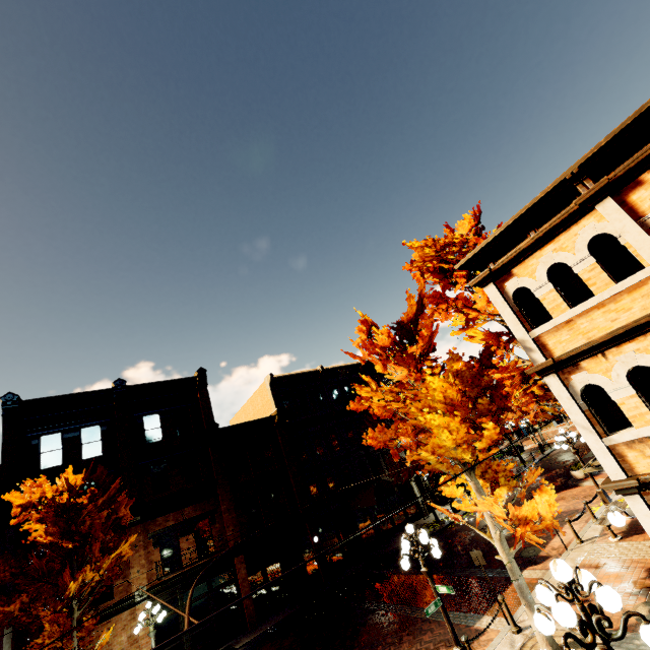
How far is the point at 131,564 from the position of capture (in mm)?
16750

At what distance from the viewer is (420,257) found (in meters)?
18.3

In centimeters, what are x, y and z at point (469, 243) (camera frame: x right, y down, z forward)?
(803, -454, 1803)

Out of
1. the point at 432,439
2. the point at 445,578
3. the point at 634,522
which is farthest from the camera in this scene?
the point at 445,578

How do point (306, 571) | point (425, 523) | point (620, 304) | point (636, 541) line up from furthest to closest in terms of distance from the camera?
point (425, 523) → point (306, 571) → point (636, 541) → point (620, 304)

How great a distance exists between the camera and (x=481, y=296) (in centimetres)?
1633

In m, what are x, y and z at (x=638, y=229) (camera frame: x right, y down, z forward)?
(6.43, -1.97, 6.67)

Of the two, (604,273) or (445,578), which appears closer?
(604,273)

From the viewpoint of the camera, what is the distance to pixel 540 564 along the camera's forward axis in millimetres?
12727

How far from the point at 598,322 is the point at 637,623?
24.8 ft

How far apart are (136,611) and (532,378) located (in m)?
22.3

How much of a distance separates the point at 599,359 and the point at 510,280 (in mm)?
2731

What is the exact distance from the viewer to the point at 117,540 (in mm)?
15531

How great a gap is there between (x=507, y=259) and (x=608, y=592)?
713 cm

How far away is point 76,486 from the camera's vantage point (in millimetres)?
13727

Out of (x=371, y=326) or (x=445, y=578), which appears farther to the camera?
(x=445, y=578)

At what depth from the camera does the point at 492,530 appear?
9.05 meters

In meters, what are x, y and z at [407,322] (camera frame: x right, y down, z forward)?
(2.88, -0.09, 11.30)

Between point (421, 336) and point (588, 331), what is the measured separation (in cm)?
379

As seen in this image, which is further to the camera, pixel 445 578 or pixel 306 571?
pixel 306 571

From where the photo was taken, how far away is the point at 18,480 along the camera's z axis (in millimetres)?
16547

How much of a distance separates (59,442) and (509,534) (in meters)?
24.8

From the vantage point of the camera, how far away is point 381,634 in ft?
40.5
